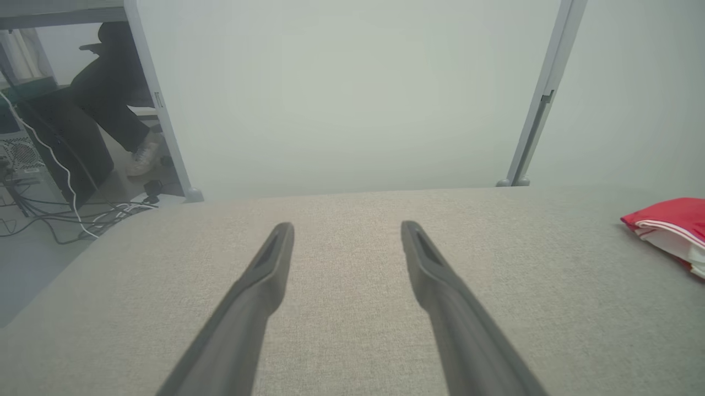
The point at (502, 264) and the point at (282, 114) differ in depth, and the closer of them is the point at (502, 264).
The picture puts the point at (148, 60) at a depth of 23 in.
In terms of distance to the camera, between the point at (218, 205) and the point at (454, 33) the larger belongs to the point at (454, 33).
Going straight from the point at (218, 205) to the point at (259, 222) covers 4 in.
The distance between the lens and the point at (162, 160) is 65 in.
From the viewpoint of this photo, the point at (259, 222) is 16 in away.
